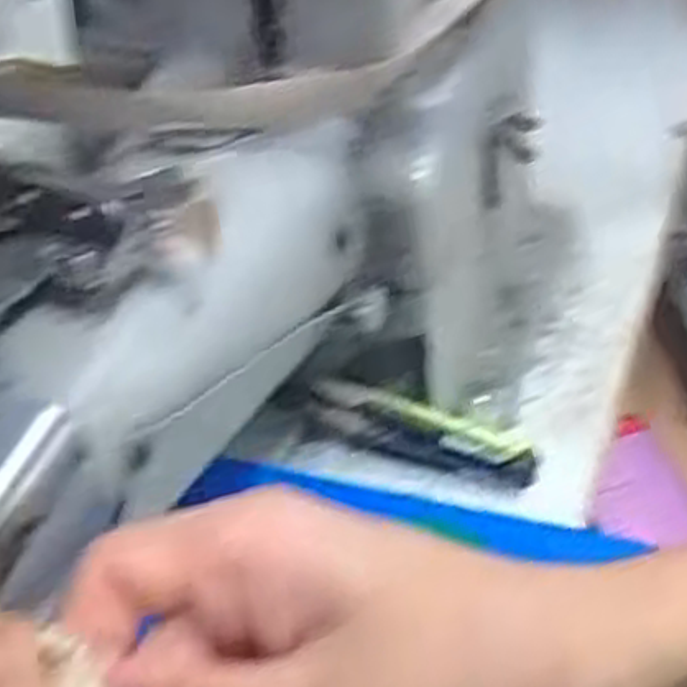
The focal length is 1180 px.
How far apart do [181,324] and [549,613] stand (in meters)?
0.162

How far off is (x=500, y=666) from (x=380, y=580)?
0.034 m

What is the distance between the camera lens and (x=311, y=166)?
448 mm

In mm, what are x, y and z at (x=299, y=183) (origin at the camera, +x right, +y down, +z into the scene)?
(-16, -60, 446)

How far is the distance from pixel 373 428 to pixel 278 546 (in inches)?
9.86

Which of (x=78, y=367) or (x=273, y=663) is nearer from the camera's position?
(x=273, y=663)

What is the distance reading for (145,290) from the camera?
1.256 ft

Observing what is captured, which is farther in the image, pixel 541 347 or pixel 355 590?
pixel 541 347

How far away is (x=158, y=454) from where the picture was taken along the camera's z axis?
378mm

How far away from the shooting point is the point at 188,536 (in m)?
0.287

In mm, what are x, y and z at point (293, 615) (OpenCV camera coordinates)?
(-11, 63, 277)

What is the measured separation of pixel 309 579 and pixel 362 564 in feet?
0.041

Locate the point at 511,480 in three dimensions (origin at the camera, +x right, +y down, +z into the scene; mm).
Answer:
(74, 60, 517)

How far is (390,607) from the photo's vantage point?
27.2cm

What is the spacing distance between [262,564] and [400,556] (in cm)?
3.2

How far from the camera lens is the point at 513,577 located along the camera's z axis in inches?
11.68

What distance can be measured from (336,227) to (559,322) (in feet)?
0.619

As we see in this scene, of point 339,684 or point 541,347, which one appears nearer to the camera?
point 339,684

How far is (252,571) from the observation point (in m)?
0.279

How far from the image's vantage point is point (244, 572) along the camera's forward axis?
0.280m

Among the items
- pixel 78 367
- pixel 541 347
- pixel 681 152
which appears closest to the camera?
pixel 78 367

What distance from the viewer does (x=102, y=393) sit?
36.2cm

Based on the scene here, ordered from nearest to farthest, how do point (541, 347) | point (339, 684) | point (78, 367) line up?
point (339, 684), point (78, 367), point (541, 347)
